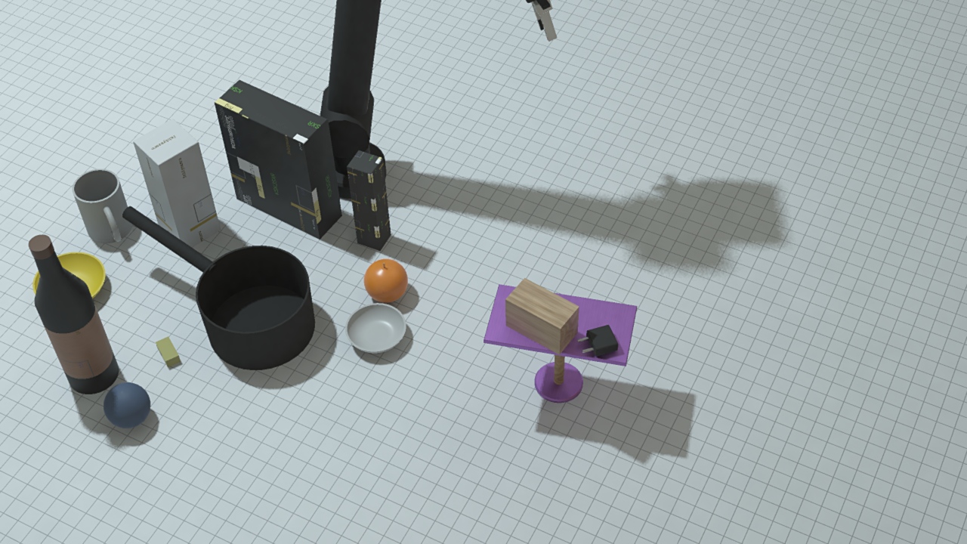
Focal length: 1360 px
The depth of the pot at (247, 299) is 2.1 metres.
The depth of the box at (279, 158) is 2.1 metres.
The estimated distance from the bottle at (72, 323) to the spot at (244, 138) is 0.4 metres.
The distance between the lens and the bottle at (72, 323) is 1.9 metres.
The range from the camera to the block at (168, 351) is 2.1 metres.
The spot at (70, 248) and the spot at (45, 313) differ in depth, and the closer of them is the spot at (45, 313).
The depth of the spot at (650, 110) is 2.4 metres.
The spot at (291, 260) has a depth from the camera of 2.1 metres.
